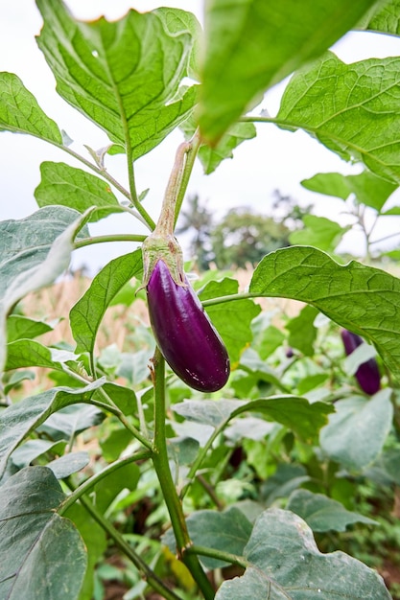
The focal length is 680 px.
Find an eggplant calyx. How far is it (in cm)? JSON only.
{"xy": [165, 254], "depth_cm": 49.5}
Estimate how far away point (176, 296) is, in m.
0.48
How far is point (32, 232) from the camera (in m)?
0.48
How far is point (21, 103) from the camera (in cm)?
55.3
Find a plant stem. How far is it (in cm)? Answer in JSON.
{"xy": [187, 172], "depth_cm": 54.1}
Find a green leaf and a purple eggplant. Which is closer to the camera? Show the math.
Green leaf: pixel (297, 566), depth ≈ 53.7 cm
Purple eggplant: pixel (185, 332), depth ≈ 48.3 cm
Depths: 48.3 < 53.7
Closer: purple eggplant
